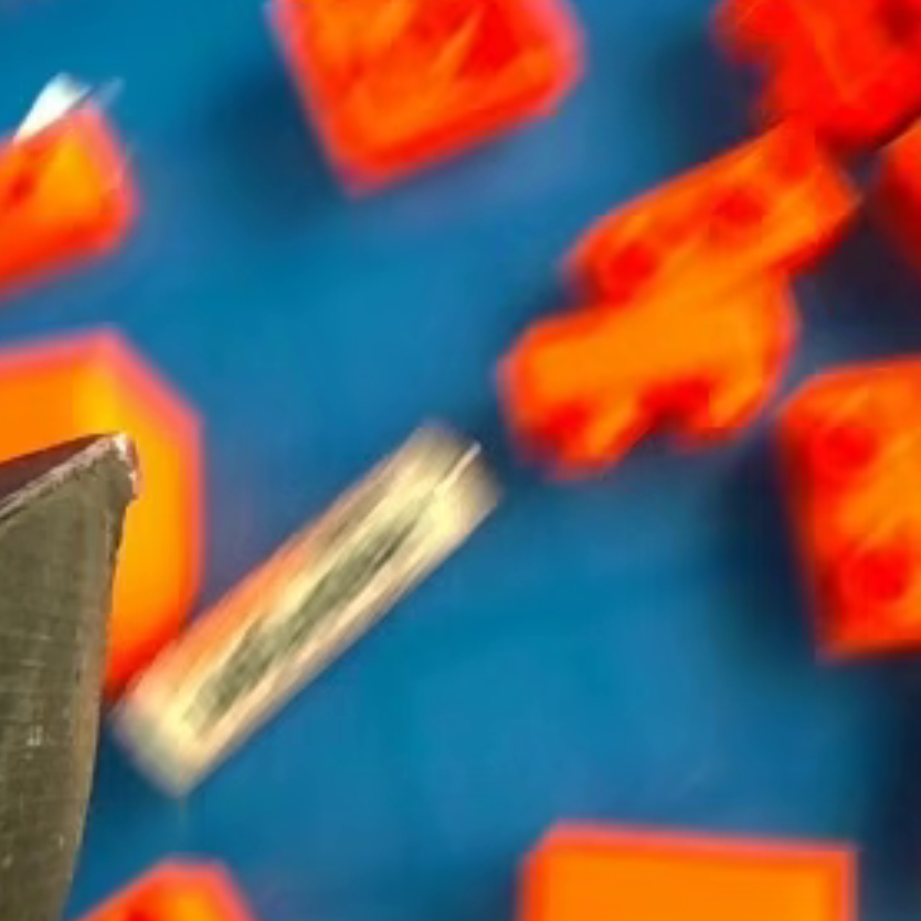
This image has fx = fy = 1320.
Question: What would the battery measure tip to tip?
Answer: 5.7cm

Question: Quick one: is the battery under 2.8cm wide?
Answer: Yes

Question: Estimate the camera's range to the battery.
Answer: 15.9cm

